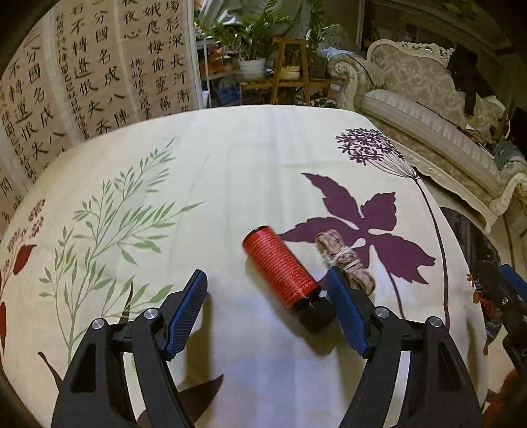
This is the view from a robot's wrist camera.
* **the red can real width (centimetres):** 2
